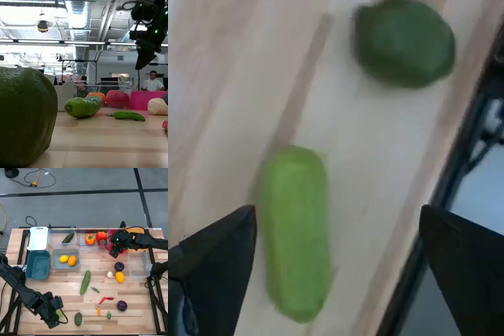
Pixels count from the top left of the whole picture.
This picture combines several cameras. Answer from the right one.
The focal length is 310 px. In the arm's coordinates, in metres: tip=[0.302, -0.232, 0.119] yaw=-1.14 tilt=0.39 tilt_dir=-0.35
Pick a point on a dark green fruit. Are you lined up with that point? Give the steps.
Dark green fruit: at (405, 40)
Where the gripper would land: (288, 189)
Offset right in the picture ≈ 0.073 m
Offset up in the picture ≈ 0.093 m
Picture right, in the arm's axes = (cos(yaw), sin(yaw)) = (cos(-1.14), sin(-1.14)) = (0.418, -0.909)
Picture up, in the arm's axes = (-sin(yaw), cos(yaw)) = (0.909, 0.418)
Move = offset right × picture right + offset up × picture up = 0.073 × (0.418, -0.909) + 0.093 × (0.909, 0.418) = (0.115, -0.027) m
New position = tip + move = (0.302, -0.232) + (0.115, -0.027) = (0.417, -0.259) m
Distance to move = √(0.115² + (-0.027)²) = 0.118 m
Lined up (within 0.02 m)? 0.118 ≥ 0.02, so no
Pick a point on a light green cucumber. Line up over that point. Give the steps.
Light green cucumber: at (296, 232)
Where the gripper would land: (288, 189)
Offset right in the picture ≈ 0.004 m
Offset up in the picture ≈ -0.027 m
Picture right, in the arm's axes = (cos(yaw), sin(yaw)) = (cos(-1.14), sin(-1.14)) = (0.418, -0.909)
Picture up, in the arm's axes = (-sin(yaw), cos(yaw)) = (0.909, 0.418)
Move = offset right × picture right + offset up × picture up = 0.004 × (0.418, -0.909) + (-0.027) × (0.909, 0.418) = (-0.023, -0.015) m
New position = tip + move = (0.302, -0.232) + (-0.023, -0.015) = (0.279, -0.247) m
Distance to move = √((-0.023)² + (-0.015)²) = 0.027 m
Lined up to begin with (within 0.02 m)? 0.027 ≥ 0.02, so no
